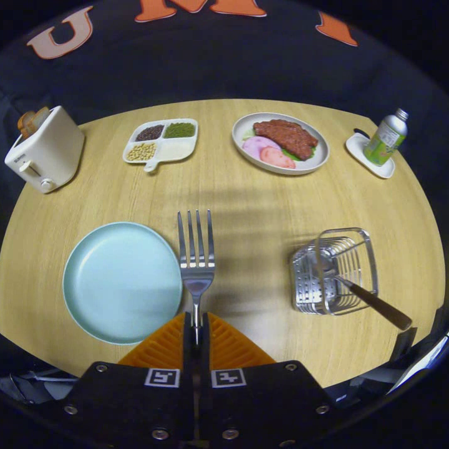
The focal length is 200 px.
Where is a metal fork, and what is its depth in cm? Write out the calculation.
Position in the image: (196, 267)
Edges: (182, 279), (213, 278)
Apparent size = √((213 - 182)² + (279 - 278)²) = 31 px
Real size ≈ 2.3 cm
Distance from the camera = focal length · real size / apparent size = 200 · 2.3 / 31 = 14.8 cm
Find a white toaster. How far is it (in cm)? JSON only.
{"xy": [41, 158], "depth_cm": 30.5}
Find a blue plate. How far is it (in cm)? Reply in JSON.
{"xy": [121, 275], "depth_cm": 29.2}
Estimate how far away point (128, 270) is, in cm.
29.4
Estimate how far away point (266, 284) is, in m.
0.27
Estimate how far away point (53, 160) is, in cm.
33.5
